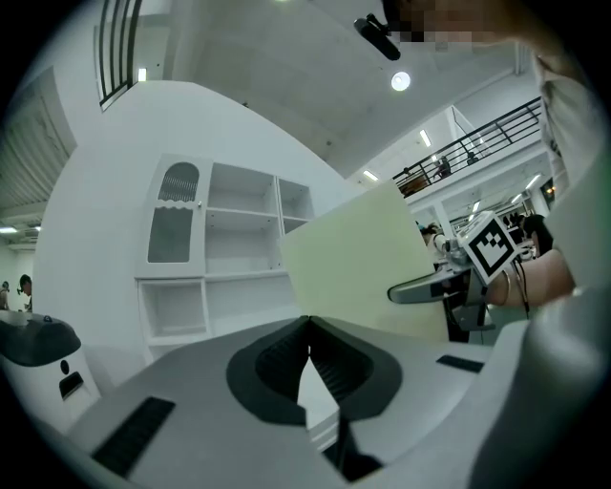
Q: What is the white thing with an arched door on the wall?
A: A cabinet with shelves
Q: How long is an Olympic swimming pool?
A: An Olympic swimming pool is 50 metres long.
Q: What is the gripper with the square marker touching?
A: It is gripping a flat, pale yellow-green panel.
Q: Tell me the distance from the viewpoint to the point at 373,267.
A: 21 centimetres
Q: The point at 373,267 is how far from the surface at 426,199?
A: 415 centimetres
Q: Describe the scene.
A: A wide fisheye view shows a bright indoor space with a white wall and a white cabinet with open shelves. A person at the right has a second gripper with a black-and-white marker, which is by a pale yellow-green panel. A balcony with dark railings and several people are in the background.
